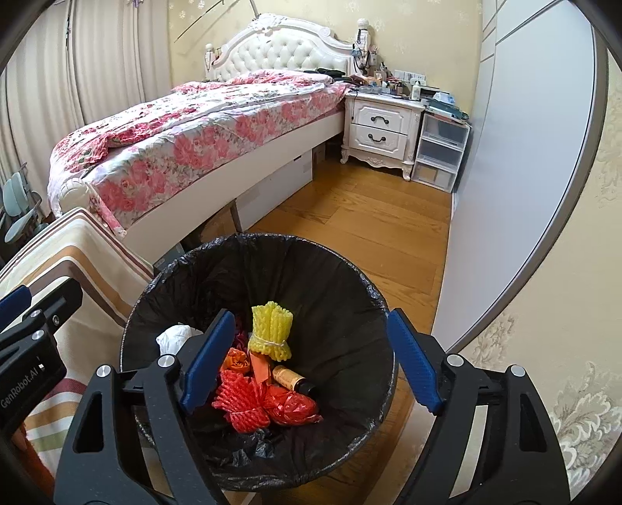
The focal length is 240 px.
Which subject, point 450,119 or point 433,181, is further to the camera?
point 433,181

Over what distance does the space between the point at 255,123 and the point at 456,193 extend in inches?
53.06

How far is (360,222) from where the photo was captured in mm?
1216

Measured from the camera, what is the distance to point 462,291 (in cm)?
57.7

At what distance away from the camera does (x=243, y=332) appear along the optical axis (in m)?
0.316

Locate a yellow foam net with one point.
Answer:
[270,330]

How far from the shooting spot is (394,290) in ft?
2.969

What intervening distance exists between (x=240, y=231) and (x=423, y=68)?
1.770 metres

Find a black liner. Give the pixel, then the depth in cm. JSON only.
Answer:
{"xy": [249, 249], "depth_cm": 28.9}

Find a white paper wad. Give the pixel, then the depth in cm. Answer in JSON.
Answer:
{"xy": [175, 338], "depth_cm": 20.6}

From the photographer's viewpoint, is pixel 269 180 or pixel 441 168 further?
pixel 441 168

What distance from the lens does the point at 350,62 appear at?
145.4cm

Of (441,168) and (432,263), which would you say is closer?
(432,263)

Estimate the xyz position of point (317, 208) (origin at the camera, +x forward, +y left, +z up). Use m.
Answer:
(1.300, -0.029, 0.232)

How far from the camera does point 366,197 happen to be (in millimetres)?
1392

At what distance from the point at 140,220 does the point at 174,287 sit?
0.501 meters

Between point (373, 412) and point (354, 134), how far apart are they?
1678 mm

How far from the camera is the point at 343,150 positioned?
5.436 ft

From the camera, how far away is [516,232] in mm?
328

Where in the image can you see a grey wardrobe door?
(525, 155)

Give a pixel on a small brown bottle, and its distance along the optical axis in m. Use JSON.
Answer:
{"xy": [292, 379], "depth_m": 0.254}

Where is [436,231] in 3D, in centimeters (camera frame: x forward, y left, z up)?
(116.8, -67.1, 10.5)
